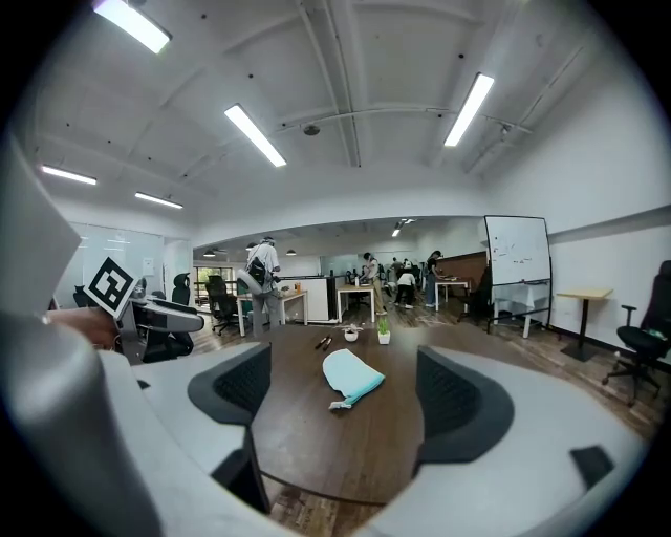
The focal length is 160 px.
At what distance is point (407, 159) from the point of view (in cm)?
288.9

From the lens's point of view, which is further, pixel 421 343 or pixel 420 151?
pixel 420 151

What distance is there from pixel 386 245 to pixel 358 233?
3.409ft

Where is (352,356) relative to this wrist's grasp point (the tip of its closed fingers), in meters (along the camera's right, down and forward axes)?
(0.051, 0.253, 0.411)

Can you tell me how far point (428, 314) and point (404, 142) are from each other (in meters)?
3.653

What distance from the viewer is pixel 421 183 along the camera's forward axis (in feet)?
9.399

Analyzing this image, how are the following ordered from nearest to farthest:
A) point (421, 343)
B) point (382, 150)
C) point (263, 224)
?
point (421, 343) → point (382, 150) → point (263, 224)

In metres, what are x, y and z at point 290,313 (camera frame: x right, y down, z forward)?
(-1.056, 0.935, 3.236)

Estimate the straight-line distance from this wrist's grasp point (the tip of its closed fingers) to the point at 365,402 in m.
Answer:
0.378

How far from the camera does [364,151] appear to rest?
267.8cm

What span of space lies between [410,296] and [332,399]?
446.0cm

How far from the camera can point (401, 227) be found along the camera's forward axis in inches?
191.70

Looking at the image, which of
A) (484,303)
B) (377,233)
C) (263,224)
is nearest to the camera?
(484,303)

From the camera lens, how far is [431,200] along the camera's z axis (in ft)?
9.268

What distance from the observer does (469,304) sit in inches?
102.82

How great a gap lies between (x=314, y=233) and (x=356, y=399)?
5507 mm

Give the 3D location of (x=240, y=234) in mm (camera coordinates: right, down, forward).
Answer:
(-2583, -908, 3658)

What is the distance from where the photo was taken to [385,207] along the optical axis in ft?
9.846

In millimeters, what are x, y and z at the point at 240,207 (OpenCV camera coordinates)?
(-2666, -1667, 3667)

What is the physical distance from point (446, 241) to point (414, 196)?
110.55 inches

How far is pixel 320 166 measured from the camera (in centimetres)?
323.3

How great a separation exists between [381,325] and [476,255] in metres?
4.198

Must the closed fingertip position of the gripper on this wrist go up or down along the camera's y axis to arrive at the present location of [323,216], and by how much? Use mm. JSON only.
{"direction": "up", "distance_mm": 1168}

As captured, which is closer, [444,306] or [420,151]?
[420,151]

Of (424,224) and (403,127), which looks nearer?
(403,127)

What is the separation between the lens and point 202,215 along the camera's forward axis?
398.1 cm

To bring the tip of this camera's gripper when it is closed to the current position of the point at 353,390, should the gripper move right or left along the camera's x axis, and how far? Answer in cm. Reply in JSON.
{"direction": "right", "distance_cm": 4.4}
